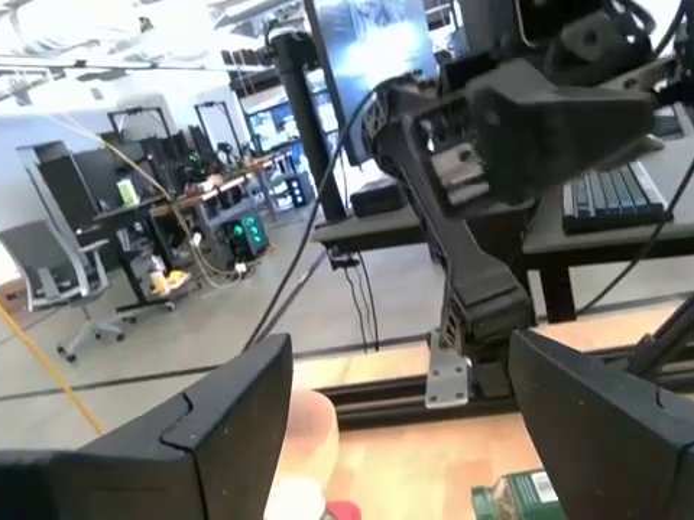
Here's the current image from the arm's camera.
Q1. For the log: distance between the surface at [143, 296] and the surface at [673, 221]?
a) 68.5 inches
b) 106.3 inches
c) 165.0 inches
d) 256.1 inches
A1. c)

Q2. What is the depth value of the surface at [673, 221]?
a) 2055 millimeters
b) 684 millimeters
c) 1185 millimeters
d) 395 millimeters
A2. b)

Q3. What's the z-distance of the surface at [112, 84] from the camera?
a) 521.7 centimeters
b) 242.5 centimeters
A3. a)

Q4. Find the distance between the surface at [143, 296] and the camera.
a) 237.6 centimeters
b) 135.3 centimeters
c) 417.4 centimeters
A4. c)

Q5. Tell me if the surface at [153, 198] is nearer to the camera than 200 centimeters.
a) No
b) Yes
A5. a)

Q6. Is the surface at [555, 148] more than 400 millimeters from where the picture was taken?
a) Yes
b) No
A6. b)

